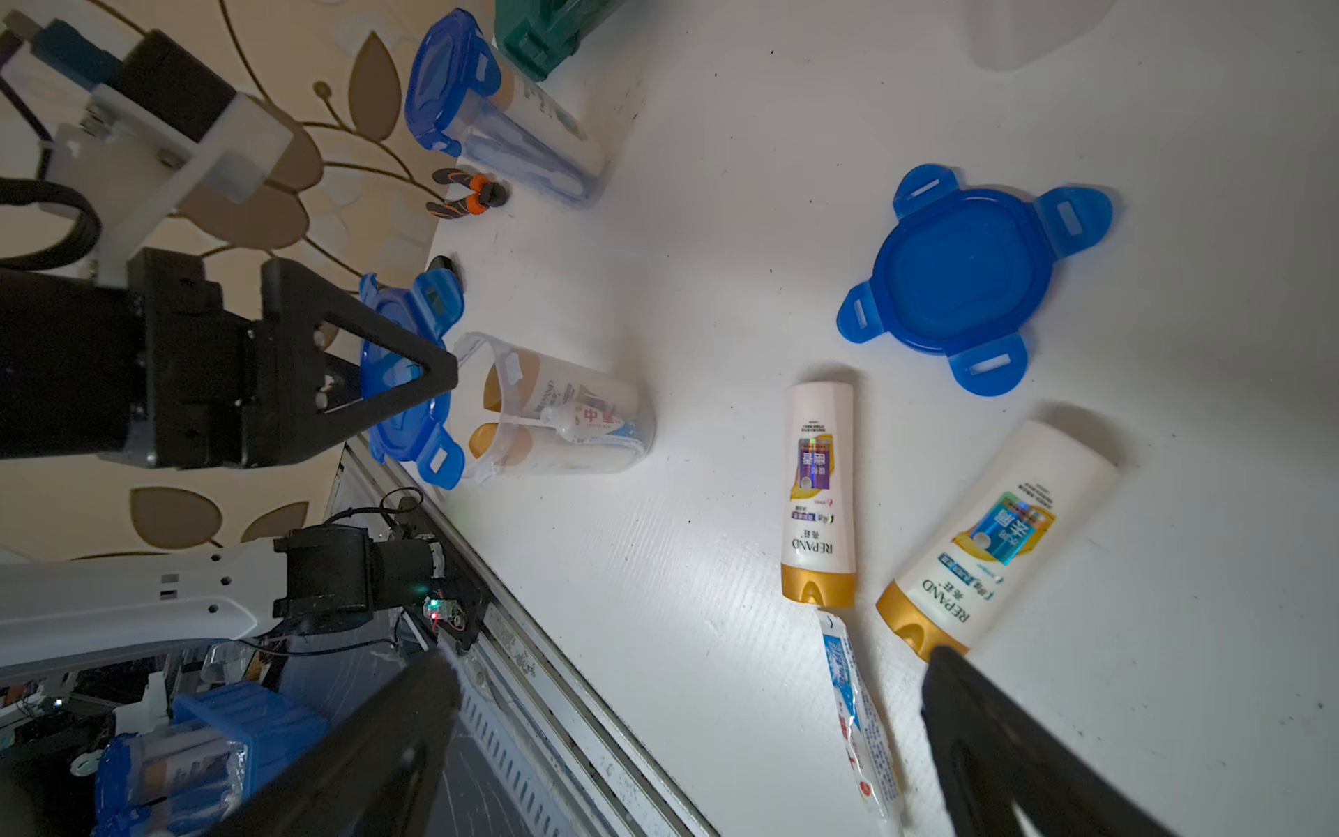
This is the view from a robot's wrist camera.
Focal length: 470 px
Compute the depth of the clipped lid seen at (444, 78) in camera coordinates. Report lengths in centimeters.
32.9 cm.

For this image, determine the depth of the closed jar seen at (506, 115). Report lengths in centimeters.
35.5 cm.

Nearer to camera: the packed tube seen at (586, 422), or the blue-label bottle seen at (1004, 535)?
The blue-label bottle.

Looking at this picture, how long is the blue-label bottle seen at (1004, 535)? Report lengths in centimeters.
11.6 cm.

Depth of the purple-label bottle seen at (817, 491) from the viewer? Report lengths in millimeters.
263 mm.

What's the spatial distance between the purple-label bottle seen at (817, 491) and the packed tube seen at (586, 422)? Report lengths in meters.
0.151 m.

